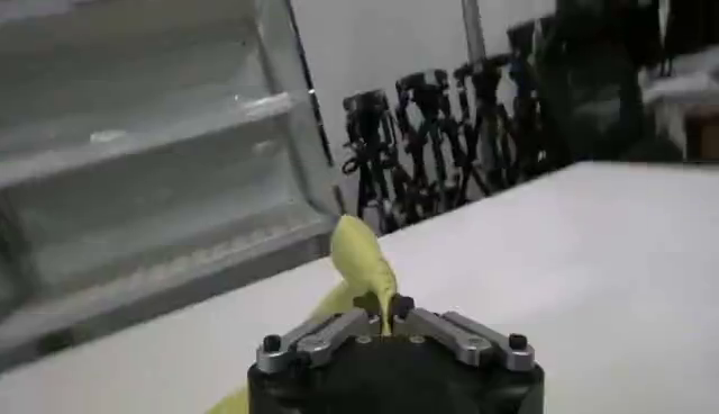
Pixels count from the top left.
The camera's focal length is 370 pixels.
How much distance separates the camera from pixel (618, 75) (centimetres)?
112.1 cm
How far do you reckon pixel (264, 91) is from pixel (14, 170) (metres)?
0.775 m
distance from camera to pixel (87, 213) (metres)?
1.193 m
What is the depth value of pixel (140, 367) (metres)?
0.438 m
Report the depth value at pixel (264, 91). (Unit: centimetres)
137.0 cm
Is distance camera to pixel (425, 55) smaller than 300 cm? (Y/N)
Y
